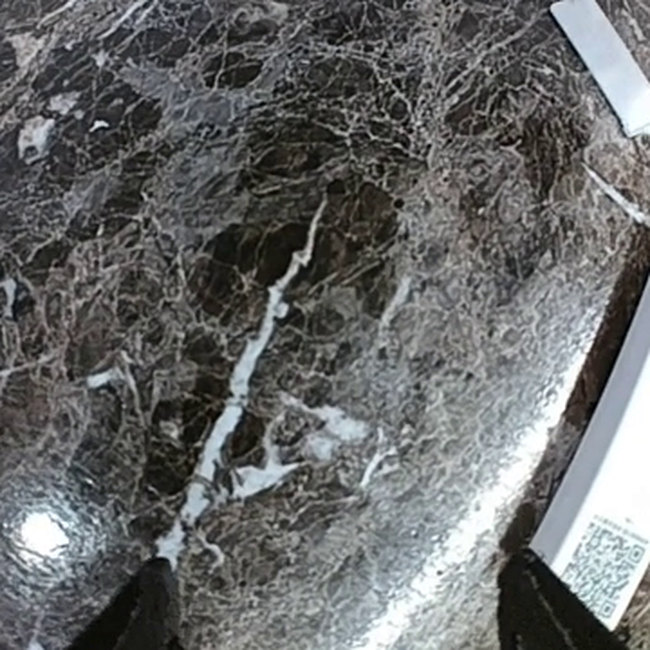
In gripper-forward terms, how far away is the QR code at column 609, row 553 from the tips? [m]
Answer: 0.048
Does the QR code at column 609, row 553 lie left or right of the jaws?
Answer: right
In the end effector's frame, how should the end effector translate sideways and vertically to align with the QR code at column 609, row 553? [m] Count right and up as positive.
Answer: [0.083, -0.061]
